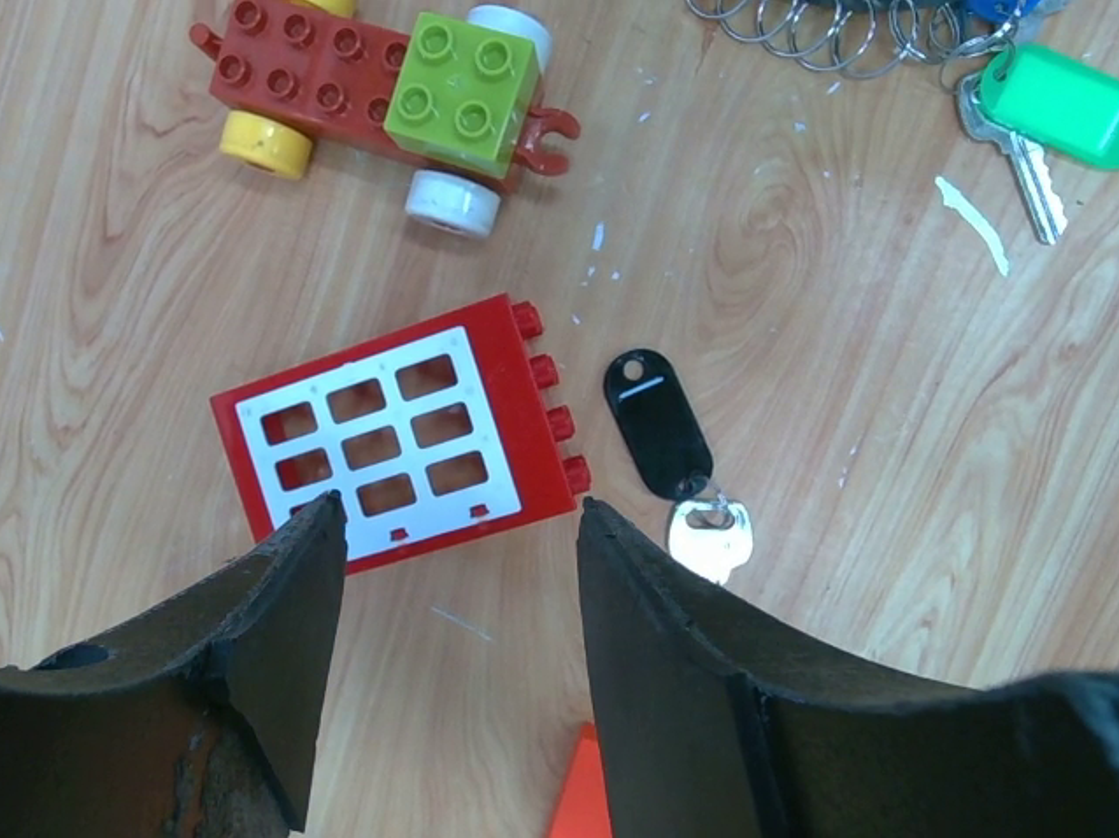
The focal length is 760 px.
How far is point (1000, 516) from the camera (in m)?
0.219
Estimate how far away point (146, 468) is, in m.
0.270
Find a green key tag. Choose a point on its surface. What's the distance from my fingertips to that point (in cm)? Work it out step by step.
Where the fingertips would meet: pixel (460, 513), depth ≈ 14.9 cm
Green key tag: pixel (1051, 97), depth ≈ 20.7 cm
Ahead = object depth - fingertip depth = 20.7 - 14.9 = 5.8 cm
Right of the fingertips ≈ 16.2 cm
Down from the fingertips ≈ -10.8 cm
Straight-line distance = sqrt(ahead^2 + right^2 + down^2) = sqrt(5.8^2 + 16.2^2 + (-10.8)^2) = 20.3 cm
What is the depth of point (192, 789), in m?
0.065
